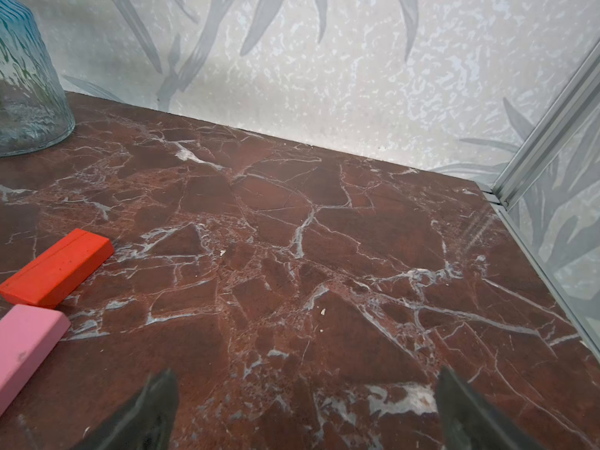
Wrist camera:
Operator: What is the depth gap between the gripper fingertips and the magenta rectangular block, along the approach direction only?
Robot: 2.9 centimetres
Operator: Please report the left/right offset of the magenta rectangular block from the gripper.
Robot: left by 16.1 centimetres
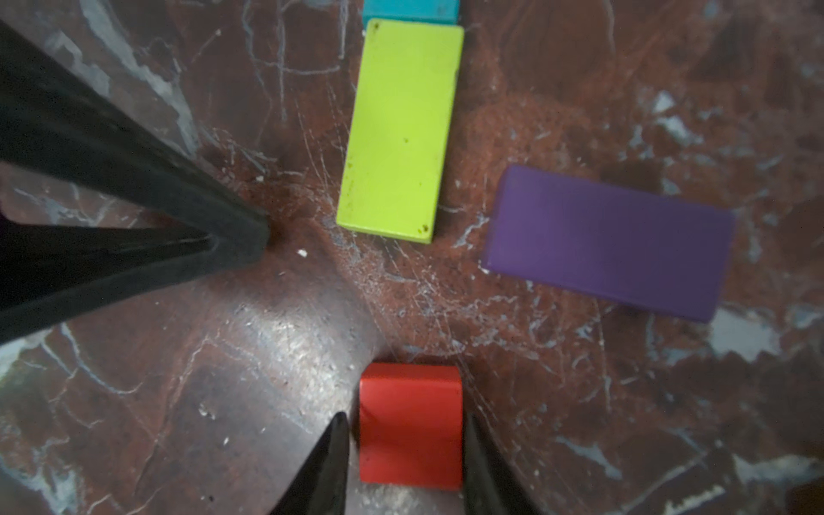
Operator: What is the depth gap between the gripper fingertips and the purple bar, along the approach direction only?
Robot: 1.0 centimetres
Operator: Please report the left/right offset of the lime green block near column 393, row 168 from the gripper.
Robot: left by 0.3 centimetres
